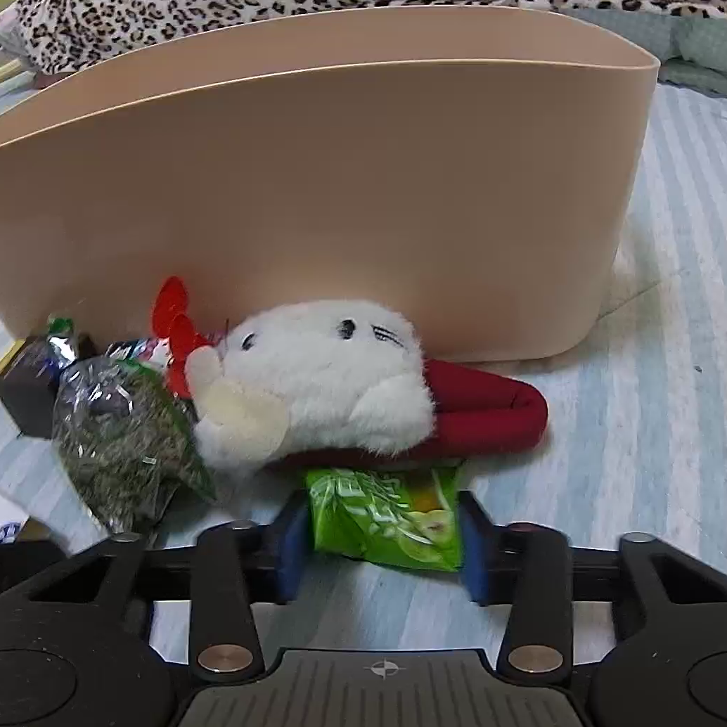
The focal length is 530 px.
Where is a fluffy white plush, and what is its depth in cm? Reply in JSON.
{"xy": [314, 375], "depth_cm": 14.4}
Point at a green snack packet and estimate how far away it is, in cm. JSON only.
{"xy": [380, 517], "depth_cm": 14.3}
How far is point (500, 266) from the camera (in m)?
0.158
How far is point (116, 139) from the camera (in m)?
0.124
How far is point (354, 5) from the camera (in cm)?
52.7
